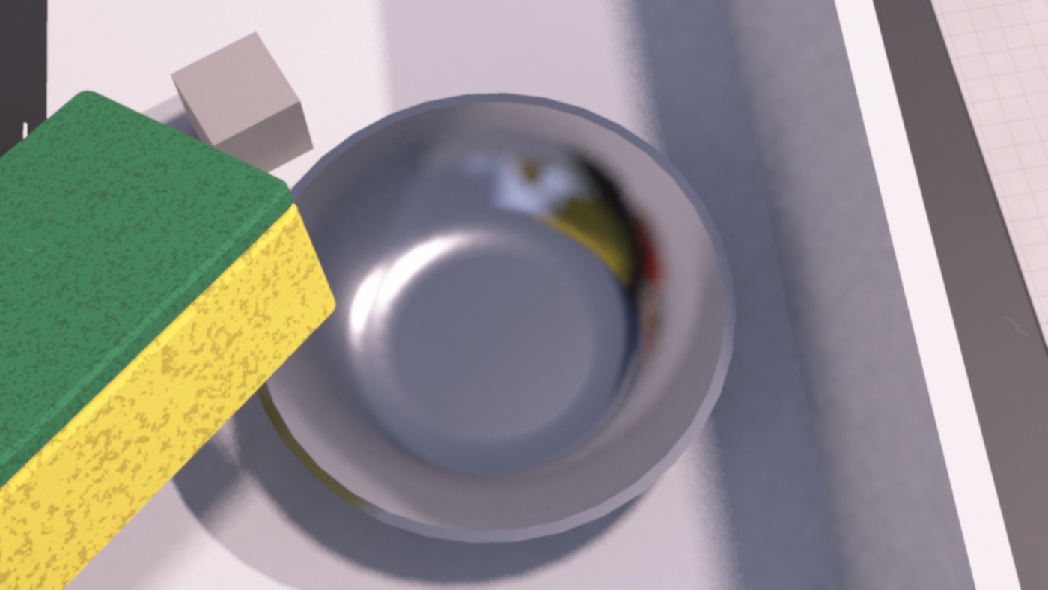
**Question:** What's the distance from my viewpoint to the spot at pixel (164, 368)?
A) 0.314 metres B) 0.066 metres C) 0.688 metres D) 0.144 metres
**Answer:** A

**Question:** quick q: the spot at pixel (111, 442) farther from cam than the bowl at pixel (503, 319)?
A) No B) Yes
**Answer:** A

**Question:** From where this photo was taken, how far away is the cube at pixel (245, 105)?
A) 0.159 metres B) 0.455 metres C) 0.269 metres
**Answer:** B

**Question:** How far is the spot at pixel (552, 15) from me, looking through this camera?
A) 0.147 metres B) 0.221 metres C) 0.499 metres D) 0.332 metres
**Answer:** C

**Question:** Is the spot at pixel (241, 186) in excess of 0.72 metres from the lens?
A) No B) Yes
**Answer:** A

